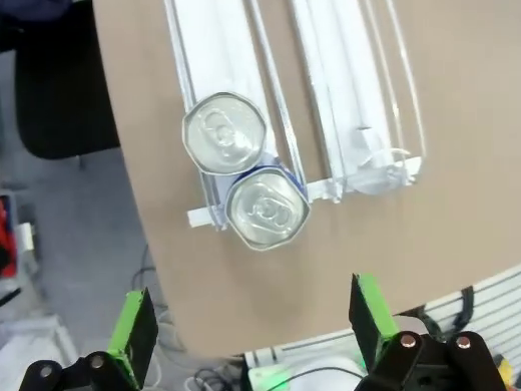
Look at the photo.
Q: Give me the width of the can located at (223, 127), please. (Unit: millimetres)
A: 50mm
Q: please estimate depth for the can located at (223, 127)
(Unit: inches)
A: 8.4in
